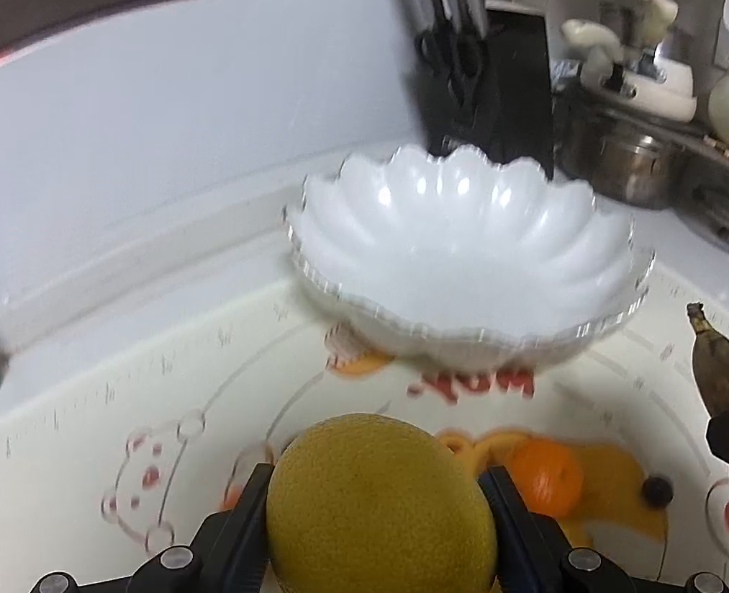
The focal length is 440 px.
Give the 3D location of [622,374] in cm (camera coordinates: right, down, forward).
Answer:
(19.2, 5.2, 28.6)

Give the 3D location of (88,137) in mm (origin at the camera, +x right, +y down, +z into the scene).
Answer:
(-232, -144, 308)

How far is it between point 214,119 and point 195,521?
0.336 metres

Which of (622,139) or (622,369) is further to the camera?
(622,139)

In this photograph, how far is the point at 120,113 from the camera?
0.317 metres

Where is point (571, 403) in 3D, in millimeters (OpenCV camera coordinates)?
(138, 68, 266)

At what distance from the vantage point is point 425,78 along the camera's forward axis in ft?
1.613

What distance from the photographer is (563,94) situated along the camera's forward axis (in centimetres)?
53.4

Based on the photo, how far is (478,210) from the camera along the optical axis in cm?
42.6

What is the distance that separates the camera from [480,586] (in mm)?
73

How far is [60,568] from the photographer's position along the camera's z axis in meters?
0.175

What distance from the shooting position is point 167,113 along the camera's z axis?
1.127 ft

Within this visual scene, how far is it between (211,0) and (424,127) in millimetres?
309

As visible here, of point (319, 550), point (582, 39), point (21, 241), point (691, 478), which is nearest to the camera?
point (319, 550)

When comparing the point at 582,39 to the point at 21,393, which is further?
the point at 582,39

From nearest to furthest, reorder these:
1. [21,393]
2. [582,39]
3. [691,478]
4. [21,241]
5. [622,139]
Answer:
[691,478]
[21,393]
[21,241]
[582,39]
[622,139]

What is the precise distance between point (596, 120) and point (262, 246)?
1.512 ft

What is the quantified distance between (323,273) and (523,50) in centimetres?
31.5

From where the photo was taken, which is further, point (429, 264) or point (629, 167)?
point (629, 167)

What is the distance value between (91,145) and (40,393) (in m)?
0.209

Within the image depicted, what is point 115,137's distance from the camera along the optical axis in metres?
0.325

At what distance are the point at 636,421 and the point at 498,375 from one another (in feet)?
0.343

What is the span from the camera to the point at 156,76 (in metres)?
0.320
